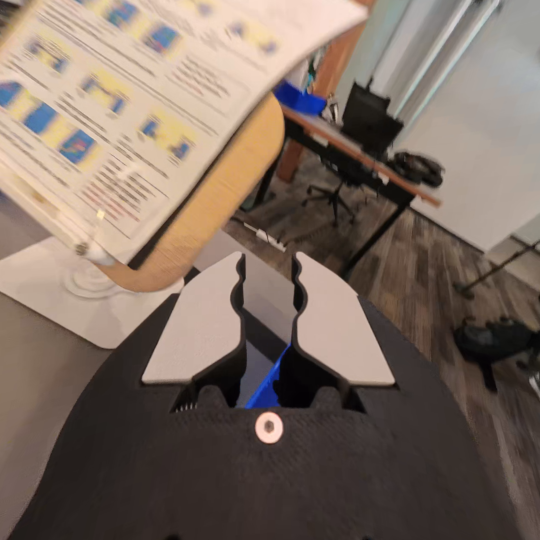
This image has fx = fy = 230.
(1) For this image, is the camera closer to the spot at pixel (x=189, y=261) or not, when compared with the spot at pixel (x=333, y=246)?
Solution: yes
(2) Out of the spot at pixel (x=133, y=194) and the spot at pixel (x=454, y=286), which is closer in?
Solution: Weighing the spot at pixel (x=133, y=194) against the spot at pixel (x=454, y=286) for camera distance, the nearer is the spot at pixel (x=133, y=194).
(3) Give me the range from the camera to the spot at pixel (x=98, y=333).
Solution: The estimated depth of the spot at pixel (x=98, y=333) from the camera is 315 millimetres.
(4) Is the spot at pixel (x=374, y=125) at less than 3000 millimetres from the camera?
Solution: yes
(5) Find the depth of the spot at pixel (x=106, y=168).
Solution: The spot at pixel (x=106, y=168) has a depth from the camera of 225 millimetres.
